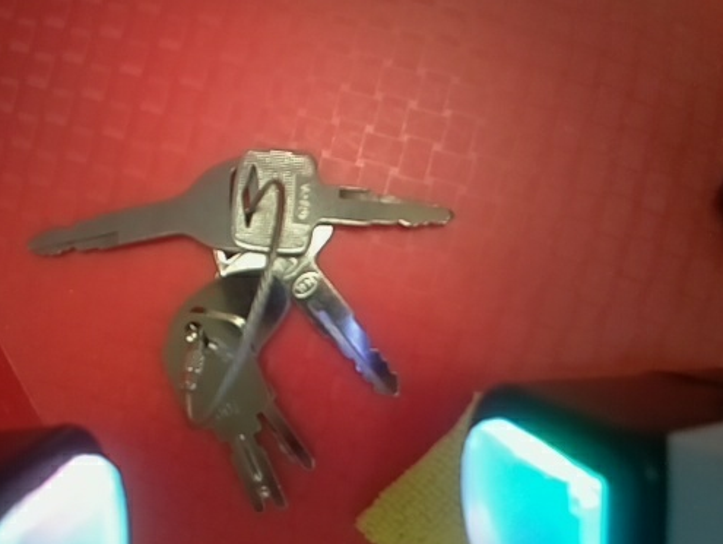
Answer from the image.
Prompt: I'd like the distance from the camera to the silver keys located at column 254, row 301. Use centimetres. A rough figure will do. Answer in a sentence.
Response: The estimated depth of the silver keys located at column 254, row 301 from the camera is 11 centimetres.

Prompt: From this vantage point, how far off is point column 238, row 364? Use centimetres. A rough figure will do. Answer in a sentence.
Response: The camera's distance to point column 238, row 364 comes out to 11 centimetres.

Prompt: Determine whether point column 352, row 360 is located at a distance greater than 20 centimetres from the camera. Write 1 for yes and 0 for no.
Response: 0

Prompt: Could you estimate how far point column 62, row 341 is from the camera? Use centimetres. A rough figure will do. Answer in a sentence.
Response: From the viewpoint of this photo, point column 62, row 341 is 11 centimetres away.

